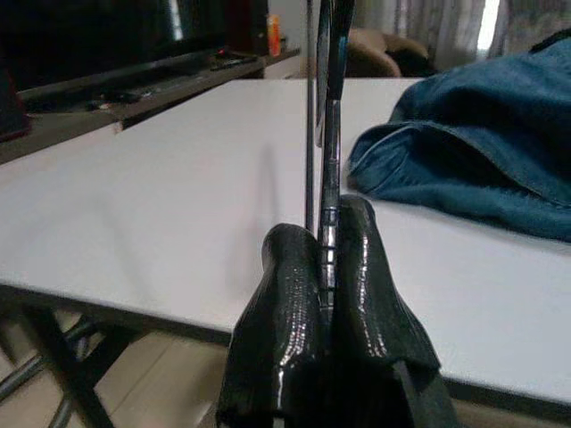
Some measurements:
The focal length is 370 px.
- The spot at pixel (440,139) is how far from the camera in centimetres?
= 29.7
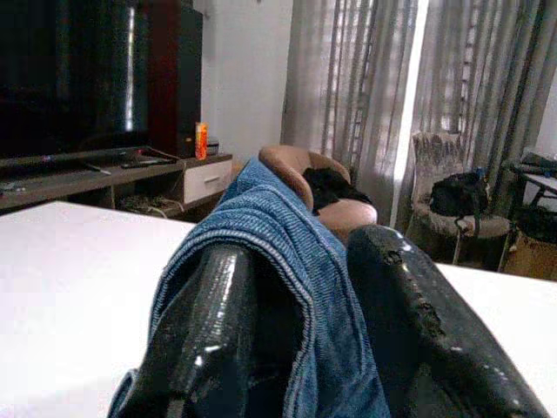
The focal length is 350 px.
- The spot at pixel (225,275) is how far from the camera in centimetres?
= 7.1
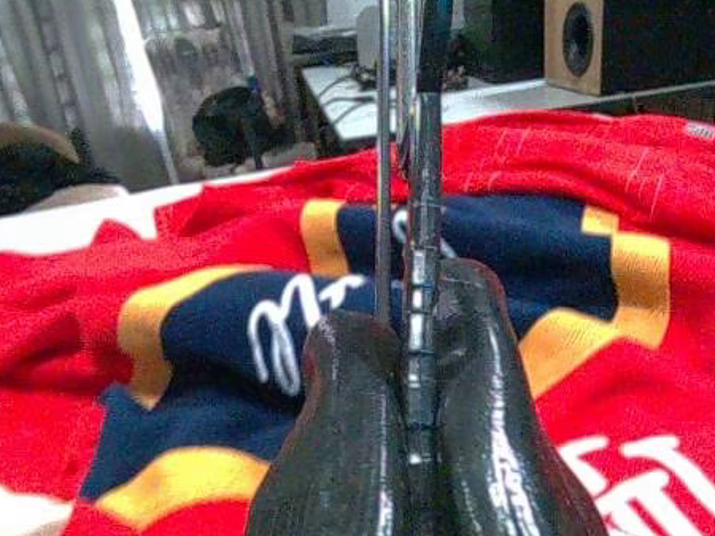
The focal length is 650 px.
- The spot at pixel (445,422) is how far from the camera in centimetres?
= 6.8
